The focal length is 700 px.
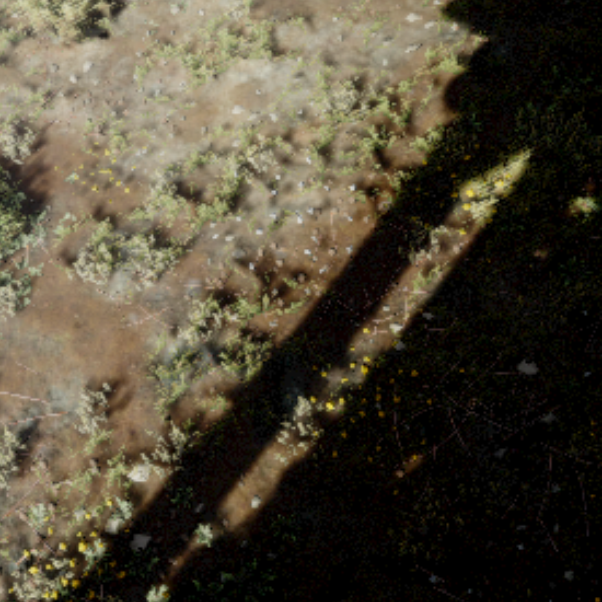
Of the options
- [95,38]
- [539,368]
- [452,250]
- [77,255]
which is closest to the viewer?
[539,368]

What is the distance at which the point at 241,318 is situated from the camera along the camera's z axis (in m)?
5.76

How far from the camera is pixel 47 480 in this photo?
5353 mm

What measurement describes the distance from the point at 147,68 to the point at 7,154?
175cm

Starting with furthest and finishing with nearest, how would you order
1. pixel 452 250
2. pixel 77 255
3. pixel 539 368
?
pixel 77 255 → pixel 452 250 → pixel 539 368

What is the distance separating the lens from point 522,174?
18.2 feet

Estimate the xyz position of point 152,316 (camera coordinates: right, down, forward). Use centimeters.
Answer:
(-129, 13, 590)

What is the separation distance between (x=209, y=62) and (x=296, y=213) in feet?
7.19

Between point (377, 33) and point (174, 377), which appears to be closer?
point (174, 377)

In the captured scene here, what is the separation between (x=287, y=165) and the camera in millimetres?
6323

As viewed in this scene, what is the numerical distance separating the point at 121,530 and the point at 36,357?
1794 millimetres

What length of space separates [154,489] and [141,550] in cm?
46

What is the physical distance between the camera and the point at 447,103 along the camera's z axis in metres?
6.09

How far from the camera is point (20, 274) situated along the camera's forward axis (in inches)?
252

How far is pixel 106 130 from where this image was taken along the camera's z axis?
23.4ft

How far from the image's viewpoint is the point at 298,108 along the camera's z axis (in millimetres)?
6540

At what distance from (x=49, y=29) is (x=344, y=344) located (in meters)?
5.19

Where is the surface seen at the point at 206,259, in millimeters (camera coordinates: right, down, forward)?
(-849, -371, 6128)

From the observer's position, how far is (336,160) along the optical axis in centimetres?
619

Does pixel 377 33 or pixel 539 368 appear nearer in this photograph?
pixel 539 368

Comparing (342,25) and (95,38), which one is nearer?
(342,25)

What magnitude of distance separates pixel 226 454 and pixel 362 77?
3.60 metres

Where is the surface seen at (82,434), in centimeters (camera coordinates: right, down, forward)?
(-177, 107, 551)
